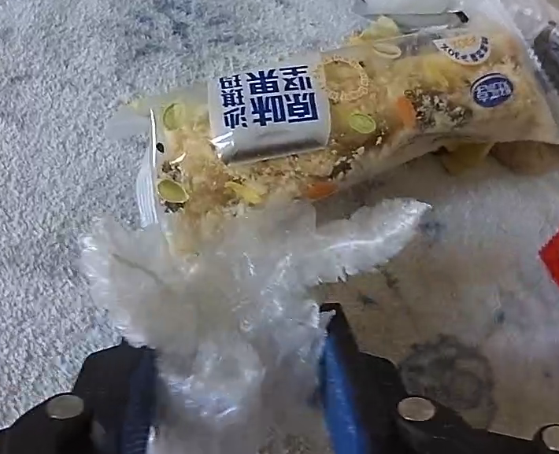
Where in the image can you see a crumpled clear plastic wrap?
(227, 270)

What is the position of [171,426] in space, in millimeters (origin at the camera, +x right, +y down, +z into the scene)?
(-24, 46, 105)

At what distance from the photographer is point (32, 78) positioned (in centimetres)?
18.7

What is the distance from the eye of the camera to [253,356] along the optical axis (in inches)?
4.23

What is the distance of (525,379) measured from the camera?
0.172 metres

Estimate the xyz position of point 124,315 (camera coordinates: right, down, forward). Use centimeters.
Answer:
(-3.4, 2.0, 10.4)

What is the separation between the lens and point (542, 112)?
0.644 ft

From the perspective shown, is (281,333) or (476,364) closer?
(281,333)

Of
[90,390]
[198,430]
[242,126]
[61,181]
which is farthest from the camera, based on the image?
[61,181]

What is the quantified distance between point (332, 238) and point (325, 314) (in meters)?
0.019

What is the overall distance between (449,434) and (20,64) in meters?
0.212

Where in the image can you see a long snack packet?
(346,128)

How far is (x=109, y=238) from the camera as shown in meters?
0.112

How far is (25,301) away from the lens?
13.8 centimetres

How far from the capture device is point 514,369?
0.174 meters

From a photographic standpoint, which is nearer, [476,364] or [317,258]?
[317,258]

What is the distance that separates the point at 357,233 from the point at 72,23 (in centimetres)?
18.1

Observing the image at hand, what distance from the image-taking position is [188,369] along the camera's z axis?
0.104 meters
